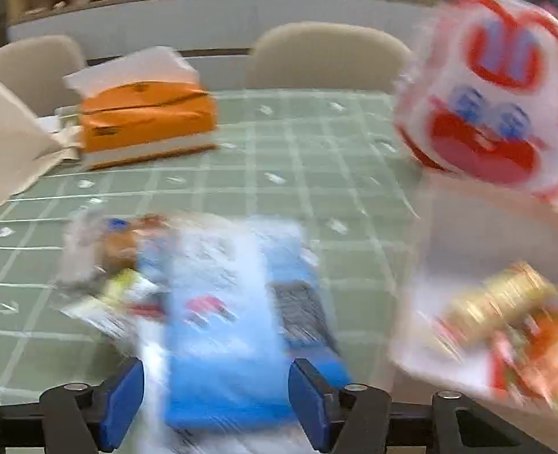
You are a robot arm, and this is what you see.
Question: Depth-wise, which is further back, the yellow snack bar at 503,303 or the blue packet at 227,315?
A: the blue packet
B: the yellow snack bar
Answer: B

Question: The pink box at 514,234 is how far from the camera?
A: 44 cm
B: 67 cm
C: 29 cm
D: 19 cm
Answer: C

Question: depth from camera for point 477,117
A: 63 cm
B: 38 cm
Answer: B

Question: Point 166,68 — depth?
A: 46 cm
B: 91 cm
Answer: A

